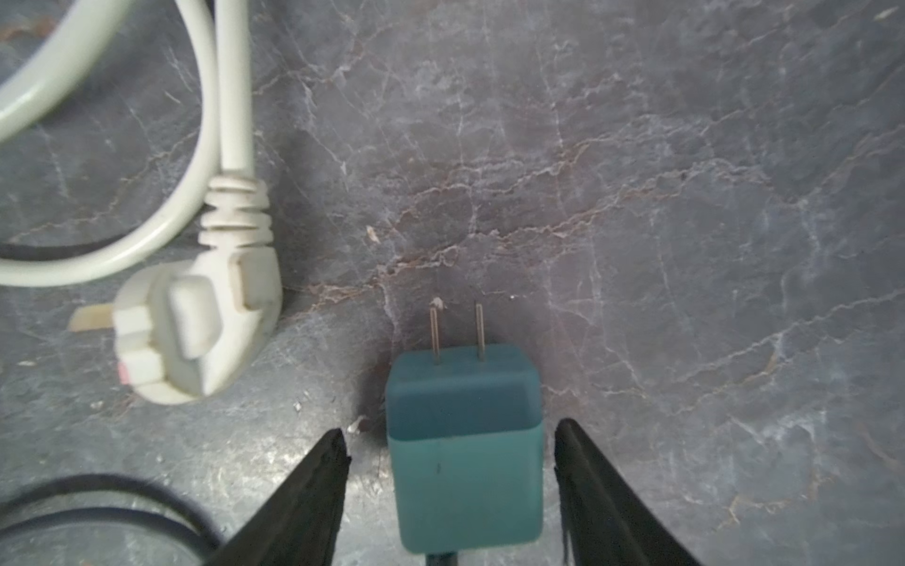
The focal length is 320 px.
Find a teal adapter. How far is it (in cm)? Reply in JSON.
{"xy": [463, 395], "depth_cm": 8.2}
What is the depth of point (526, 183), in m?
0.10
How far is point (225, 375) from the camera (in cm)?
8.1
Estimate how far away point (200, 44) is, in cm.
9.1
